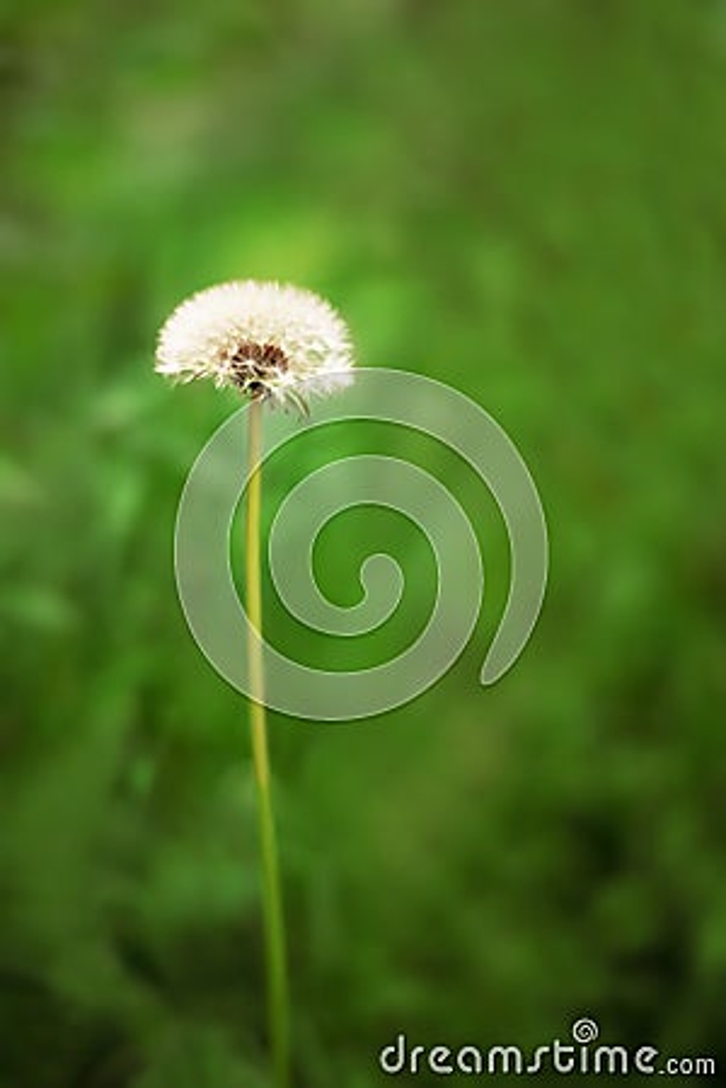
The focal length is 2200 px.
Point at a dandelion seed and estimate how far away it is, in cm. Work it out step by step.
Position in the image: (257, 342)
Edges: (160, 332), (352, 354)
Size in pixels = √((352 − 160)² + (354 − 332)²) = 193 px
Real size ≈ 4.4 cm
Distance = focal length × real size ÷ size in pixels = 2200 × 4.4 ÷ 193 = 50.2 cm
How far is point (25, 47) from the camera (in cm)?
71.8
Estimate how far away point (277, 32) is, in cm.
72.7
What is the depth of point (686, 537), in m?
0.647
